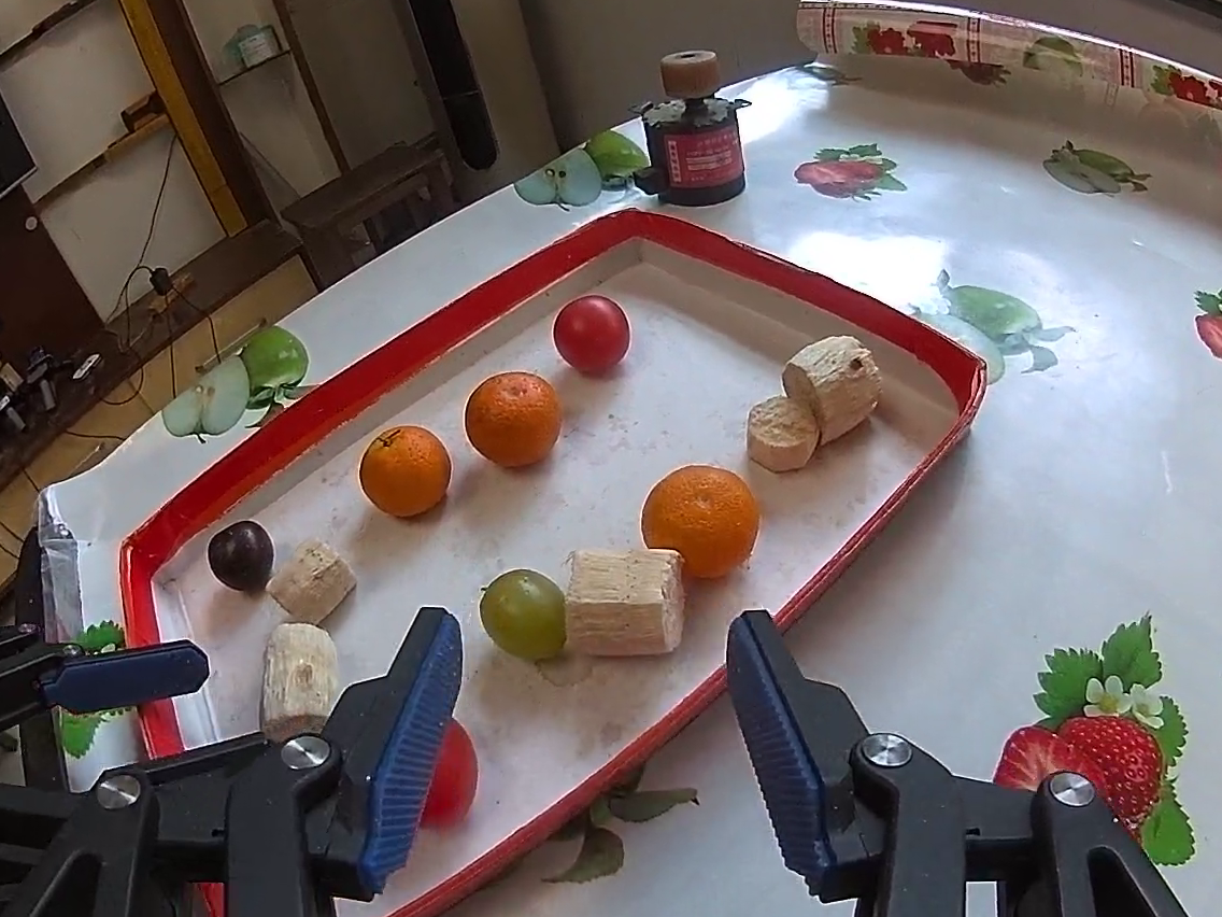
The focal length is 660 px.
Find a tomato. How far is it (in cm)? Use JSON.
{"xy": [593, 337], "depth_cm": 26.5}
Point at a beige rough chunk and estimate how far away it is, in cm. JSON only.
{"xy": [623, 598], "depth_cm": 17.3}
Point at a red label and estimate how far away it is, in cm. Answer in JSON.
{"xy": [700, 157], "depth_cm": 35.3}
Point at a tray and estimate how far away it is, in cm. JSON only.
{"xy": [719, 312], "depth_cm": 29.3}
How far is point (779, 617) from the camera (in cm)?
15.9
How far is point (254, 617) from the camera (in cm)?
22.8
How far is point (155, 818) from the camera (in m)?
0.064
